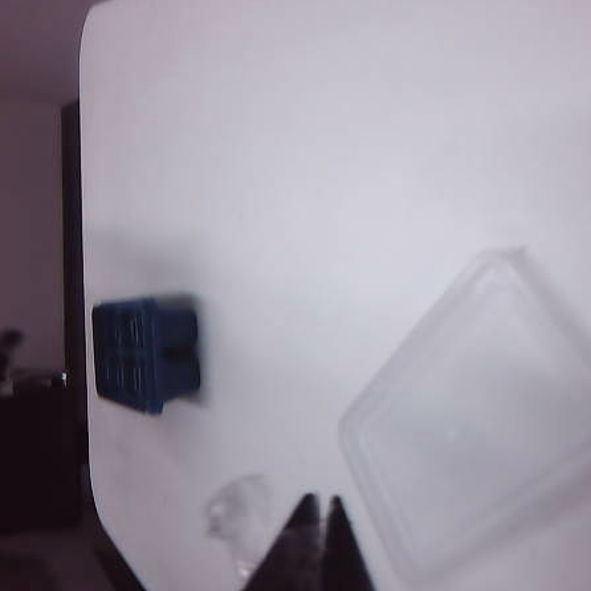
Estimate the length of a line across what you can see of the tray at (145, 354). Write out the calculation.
Real size ≈ 6.8 cm
Edge pixels: (143, 298), (151, 414)
Apparent size = √((151 - 143)² + (414 - 298)²) = 116 px
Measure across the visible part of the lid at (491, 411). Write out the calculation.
Real size ≈ 7.3 cm
Edge pixels: (430, 308), (549, 509)
Apparent size = √((549 - 430)² + (509 - 308)²) = 234 px
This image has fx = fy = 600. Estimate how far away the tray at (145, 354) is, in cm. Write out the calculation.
Distance from the camera = focal length × real size / apparent size = 600 × 6.8 / 116 = 35.2 cm
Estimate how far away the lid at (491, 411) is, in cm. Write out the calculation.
Distance from the camera = focal length × real size / apparent size = 600 × 7.3 / 234 = 18.7 cm
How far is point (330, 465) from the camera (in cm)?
26.5
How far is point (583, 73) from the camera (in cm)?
16.6
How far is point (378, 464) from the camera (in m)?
0.239
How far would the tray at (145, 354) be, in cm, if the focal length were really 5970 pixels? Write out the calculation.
Distance from the camera = focal length × real size / apparent size = 5970 × 6.8 / 116 = 350.0 cm
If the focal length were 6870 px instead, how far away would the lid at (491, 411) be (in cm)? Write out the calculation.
Distance from the camera = focal length × real size / apparent size = 6870 × 7.3 / 234 = 214.3 cm
